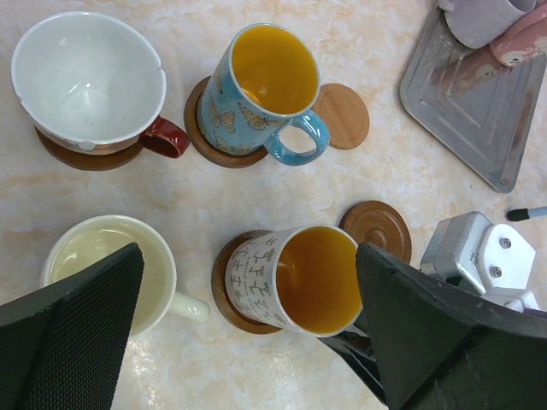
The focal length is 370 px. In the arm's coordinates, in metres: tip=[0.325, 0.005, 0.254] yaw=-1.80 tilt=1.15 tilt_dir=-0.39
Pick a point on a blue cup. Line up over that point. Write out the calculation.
Blue cup: at (265, 81)
Going straight down, the gripper lands at: (164, 280)
Error right in the picture ≈ 0.076 m
Error up in the picture ≈ 0.191 m
Picture right, in the arm's axes = (cos(yaw), sin(yaw)) = (cos(-1.80), sin(-1.80)) = (-0.227, -0.974)
Picture up, in the arm's axes = (-sin(yaw), cos(yaw)) = (0.974, -0.227)
Move = error right × picture right + error up × picture up = 0.076 × (-0.227, -0.974) + 0.191 × (0.974, -0.227) = (0.169, -0.117) m
Target = tip + move = (0.325, 0.005) + (0.169, -0.117) = (0.494, -0.112) m
Length of the move = √(0.169² + (-0.117)²) = 0.206 m
Lined up before the move (within 0.02 m)? 0.206 ≥ 0.02, so no
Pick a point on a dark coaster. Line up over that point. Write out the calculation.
Dark coaster: at (220, 290)
Going straight down, the gripper lands at: (164, 280)
Error right in the picture ≈ 0.056 m
Error up in the picture ≈ -0.010 m
Picture right, in the arm's axes = (cos(yaw), sin(yaw)) = (cos(-1.80), sin(-1.80)) = (-0.227, -0.974)
Picture up, in the arm's axes = (-sin(yaw), cos(yaw)) = (0.974, -0.227)
Move = error right × picture right + error up × picture up = 0.056 × (-0.227, -0.974) + (-0.010) × (0.974, -0.227) = (-0.022, -0.052) m
Target = tip + move = (0.325, 0.005) + (-0.022, -0.052) = (0.303, -0.047) m
Length of the move = √((-0.022)² + (-0.052)²) = 0.056 m
Lined up before the move (within 0.02 m)? 0.056 ≥ 0.02, so no
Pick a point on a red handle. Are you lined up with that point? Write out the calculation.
Red handle: at (166, 136)
Going straight down, the gripper lands at: (164, 280)
Error right in the picture ≈ -0.018 m
Error up in the picture ≈ 0.113 m
Picture right, in the arm's axes = (cos(yaw), sin(yaw)) = (cos(-1.80), sin(-1.80)) = (-0.227, -0.974)
Picture up, in the arm's axes = (-sin(yaw), cos(yaw)) = (0.974, -0.227)
Move = error right × picture right + error up × picture up = -0.018 × (-0.227, -0.974) + 0.113 × (0.974, -0.227) = (0.114, -0.008) m
Target = tip + move = (0.325, 0.005) + (0.114, -0.008) = (0.439, -0.003) m
Length of the move = √(0.114² + (-0.008)²) = 0.114 m
Lined up (within 0.02 m)? 0.114 ≥ 0.02, so no
